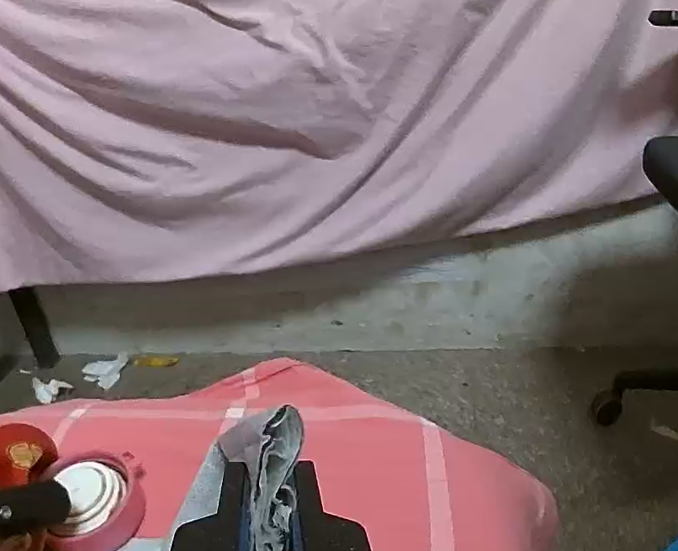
Depth to the point at [162, 217], please. (in centimetres) Answer in a sentence.
Answer: From where the picture was taken, the point at [162, 217] is about 99.9 centimeters away.
Report the depth value at the point at [272, 72]. (in centimetres) Answer in a sentence.
Answer: The point at [272, 72] has a depth from the camera of 86.8 centimeters.
How far off is the point at [550, 358] from whoever took this picture? (in centimetres) Answer in a sentence.
Answer: The point at [550, 358] has a depth from the camera of 106.0 centimeters.
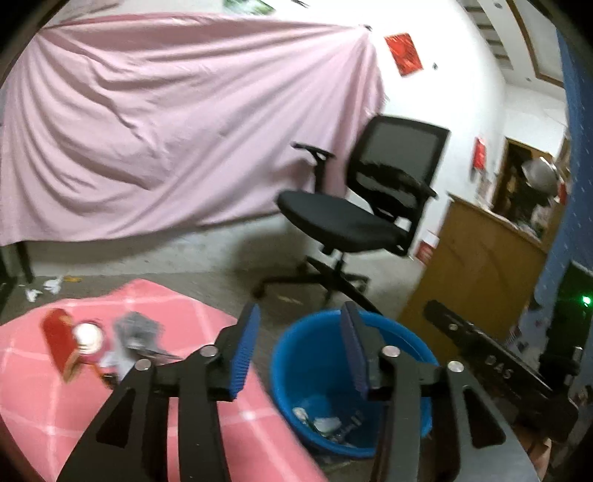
Depth to the point at [175, 380], please. (in centimetres) Answer in a sentence.
Answer: From where the picture was taken, the point at [175, 380] is about 6.4 centimeters away.
Report the depth value at the point at [389, 300]. (in centimetres) Answer in a sentence.
Answer: The point at [389, 300] has a depth from the camera of 130.2 centimeters.
How far off is the point at [114, 161] from whoever took this picture? (in centimetres) Answer in a sentence.
Answer: The point at [114, 161] has a depth from the camera of 63.2 centimeters.
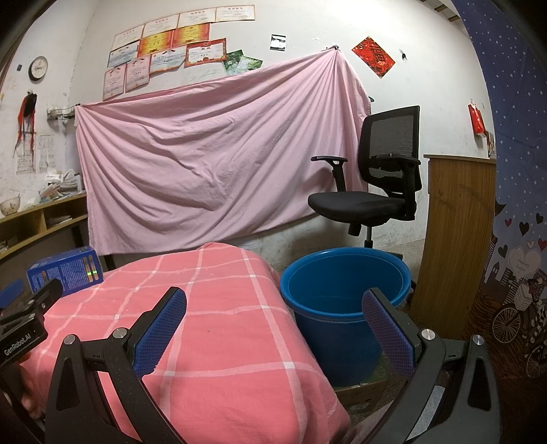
Depth to the point at [111, 103], please. (in centimetres) Answer in a sentence.
Answer: From where the picture was taken, the point at [111, 103] is about 90.2 centimeters away.
Report the depth value at the point at [370, 233]. (in centimetres) Answer in a sentence.
Answer: The point at [370, 233] has a depth from the camera of 103.1 centimeters.
How far off is the point at [419, 240] from whoever took this picture? (in centimetres) Answer in a sentence.
Answer: The point at [419, 240] has a depth from the camera of 157.0 centimeters.
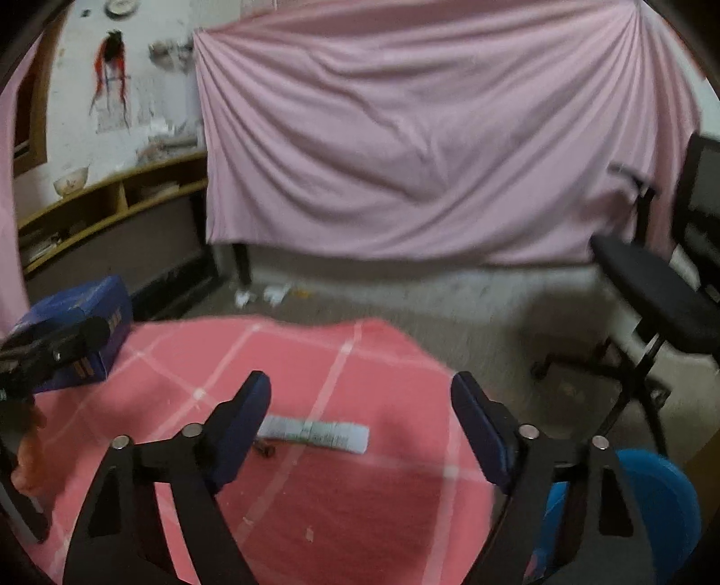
Depth to the point at [384, 267], please. (in centimetres) Answer in a sentence.
Answer: From where the picture was taken, the point at [384, 267] is about 108.1 centimeters away.
Report the depth value at the point at [219, 98]. (in centimetres) Answer in a sentence.
Answer: The point at [219, 98] has a depth from the camera of 81.9 centimeters.
How far off is the point at [177, 299] from whoever took this picture? (in centimetres) Answer in a sentence.
Answer: The point at [177, 299] has a depth from the camera of 124.3 centimeters.
